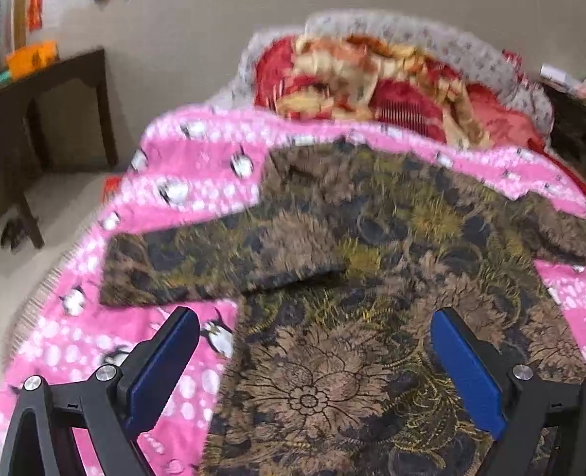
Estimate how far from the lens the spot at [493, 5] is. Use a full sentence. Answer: The spot at [493, 5] has a depth from the camera of 85.4cm.
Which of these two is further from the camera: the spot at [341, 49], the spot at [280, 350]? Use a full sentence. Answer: Looking at the spot at [341, 49] and the spot at [280, 350], the one further back is the spot at [341, 49].
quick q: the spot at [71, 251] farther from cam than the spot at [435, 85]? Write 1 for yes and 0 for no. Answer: 0
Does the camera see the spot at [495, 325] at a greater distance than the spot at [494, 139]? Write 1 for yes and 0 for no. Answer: 0
